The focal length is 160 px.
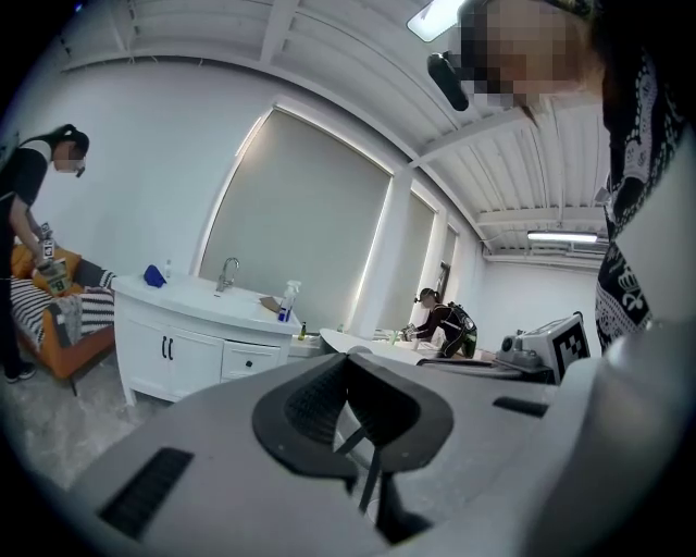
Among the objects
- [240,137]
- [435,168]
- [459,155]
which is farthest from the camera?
[435,168]

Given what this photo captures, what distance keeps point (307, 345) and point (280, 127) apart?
213.1 centimetres

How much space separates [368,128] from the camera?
1.508 meters

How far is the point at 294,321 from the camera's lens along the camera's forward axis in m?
0.908

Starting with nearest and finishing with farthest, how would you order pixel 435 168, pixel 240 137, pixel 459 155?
pixel 240 137
pixel 459 155
pixel 435 168

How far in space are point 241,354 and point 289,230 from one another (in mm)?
1077

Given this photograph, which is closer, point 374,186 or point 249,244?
point 249,244

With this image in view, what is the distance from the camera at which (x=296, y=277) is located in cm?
150.1

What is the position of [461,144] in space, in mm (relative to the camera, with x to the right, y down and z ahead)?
(1221, -1389, 1234)

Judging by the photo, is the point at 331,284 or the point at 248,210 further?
the point at 331,284

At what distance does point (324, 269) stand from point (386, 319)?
111.5 centimetres

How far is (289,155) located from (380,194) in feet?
3.704

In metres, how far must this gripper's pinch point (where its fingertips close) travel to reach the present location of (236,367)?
0.943

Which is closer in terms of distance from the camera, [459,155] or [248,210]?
[248,210]

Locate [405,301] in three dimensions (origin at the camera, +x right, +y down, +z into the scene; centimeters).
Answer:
(86.4, 37.6, 229.2)

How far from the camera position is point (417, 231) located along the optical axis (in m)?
2.294

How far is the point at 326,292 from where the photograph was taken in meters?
1.679

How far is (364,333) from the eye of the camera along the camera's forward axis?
176.4cm

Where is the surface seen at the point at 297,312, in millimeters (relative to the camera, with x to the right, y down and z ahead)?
(-464, 356, 1536)

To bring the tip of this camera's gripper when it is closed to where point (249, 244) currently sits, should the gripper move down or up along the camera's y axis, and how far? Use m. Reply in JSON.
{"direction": "up", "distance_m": 0.321}

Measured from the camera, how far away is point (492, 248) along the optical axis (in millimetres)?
3123

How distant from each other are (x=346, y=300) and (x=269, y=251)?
37.40 inches

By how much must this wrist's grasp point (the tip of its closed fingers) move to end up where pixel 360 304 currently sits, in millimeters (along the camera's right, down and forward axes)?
(162, 266, 1734)

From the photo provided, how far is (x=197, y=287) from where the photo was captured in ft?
2.896

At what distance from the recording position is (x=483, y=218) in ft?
8.130

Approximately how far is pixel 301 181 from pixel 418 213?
1.737m

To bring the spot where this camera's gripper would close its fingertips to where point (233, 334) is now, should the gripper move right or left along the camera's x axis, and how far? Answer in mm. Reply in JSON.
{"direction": "left", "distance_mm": 569}
